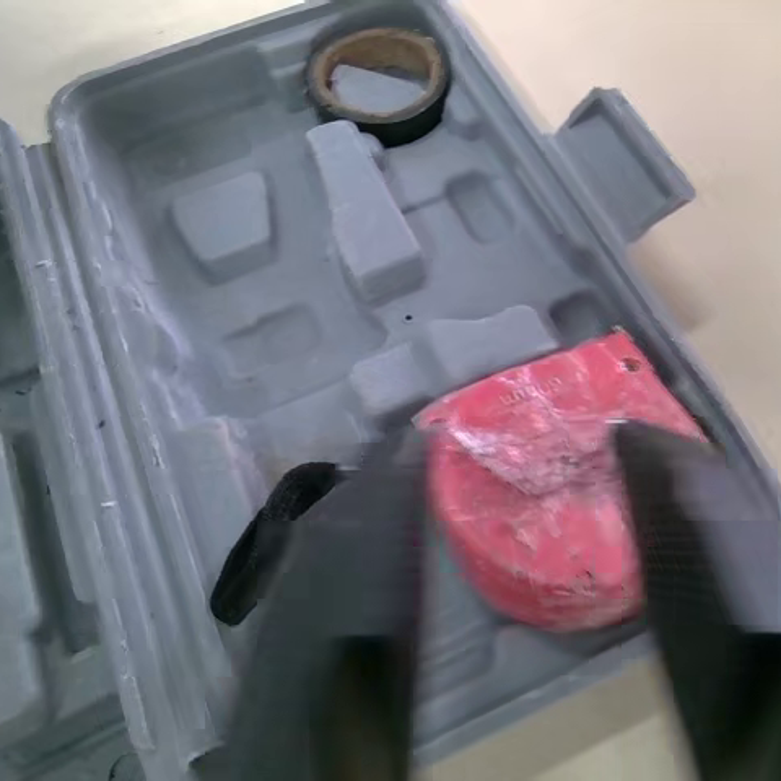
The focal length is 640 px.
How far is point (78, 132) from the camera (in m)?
0.178
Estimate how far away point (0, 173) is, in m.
0.165
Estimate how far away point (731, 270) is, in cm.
17.0
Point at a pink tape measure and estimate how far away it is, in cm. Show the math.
Location: (554, 488)
Edges: (529, 362), (623, 617)
Apparent size = √((623 − 529)² + (617 − 362)²) = 272 px
True size ≈ 5.7 cm
Distance from the camera = focal length × true size ÷ apparent size = 640 × 5.7 ÷ 272 = 13.4 cm
